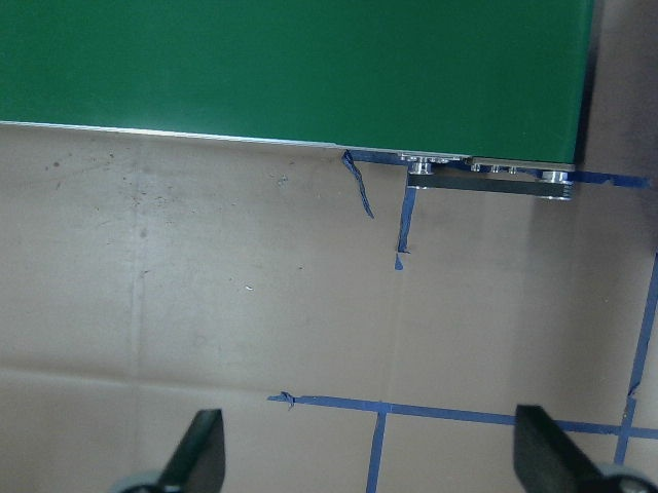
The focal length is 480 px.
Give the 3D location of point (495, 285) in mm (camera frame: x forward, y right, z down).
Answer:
(450, 154, 36)

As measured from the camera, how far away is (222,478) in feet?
0.48

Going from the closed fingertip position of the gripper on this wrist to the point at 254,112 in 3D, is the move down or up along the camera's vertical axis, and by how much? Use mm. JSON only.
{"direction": "up", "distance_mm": 160}

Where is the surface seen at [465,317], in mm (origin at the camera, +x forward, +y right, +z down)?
(455, 127, 68)

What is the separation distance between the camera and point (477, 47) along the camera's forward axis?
35.5 centimetres

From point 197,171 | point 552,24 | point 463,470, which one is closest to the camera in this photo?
point 552,24

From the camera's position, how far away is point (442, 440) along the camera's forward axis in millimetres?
472

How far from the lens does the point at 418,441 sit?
0.47m

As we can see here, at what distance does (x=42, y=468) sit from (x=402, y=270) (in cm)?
42.1

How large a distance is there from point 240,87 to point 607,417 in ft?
1.49

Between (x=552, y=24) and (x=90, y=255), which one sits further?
(x=90, y=255)

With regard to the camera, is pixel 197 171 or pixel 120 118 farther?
pixel 197 171

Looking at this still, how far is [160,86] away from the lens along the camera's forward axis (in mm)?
365

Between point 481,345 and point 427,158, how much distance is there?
0.639 feet

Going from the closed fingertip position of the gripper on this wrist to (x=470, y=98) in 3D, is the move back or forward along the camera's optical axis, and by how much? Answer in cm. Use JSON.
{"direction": "forward", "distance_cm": 19.9}

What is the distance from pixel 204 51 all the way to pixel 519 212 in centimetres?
30.3

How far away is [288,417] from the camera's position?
1.554 feet

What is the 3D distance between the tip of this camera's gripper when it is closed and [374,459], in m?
0.35

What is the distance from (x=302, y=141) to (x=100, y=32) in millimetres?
175

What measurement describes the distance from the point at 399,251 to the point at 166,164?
23.1cm

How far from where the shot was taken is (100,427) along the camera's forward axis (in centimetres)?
48.1

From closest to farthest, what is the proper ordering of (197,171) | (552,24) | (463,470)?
(552,24) < (197,171) < (463,470)

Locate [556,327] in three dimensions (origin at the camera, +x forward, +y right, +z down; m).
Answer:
(0.453, 0.214, 0.077)

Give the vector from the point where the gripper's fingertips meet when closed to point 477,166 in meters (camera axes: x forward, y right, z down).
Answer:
(0.211, 0.102, -0.120)

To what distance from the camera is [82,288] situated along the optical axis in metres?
0.46

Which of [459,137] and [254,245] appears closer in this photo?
[459,137]

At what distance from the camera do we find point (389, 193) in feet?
1.45
